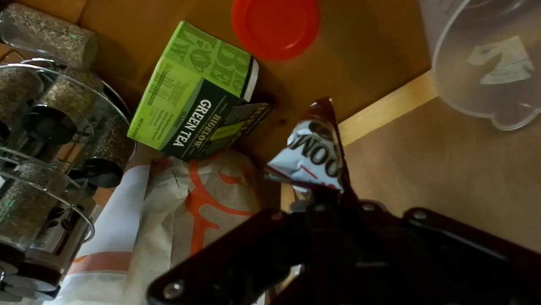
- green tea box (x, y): 190,91
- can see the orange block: no
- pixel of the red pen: not in the image
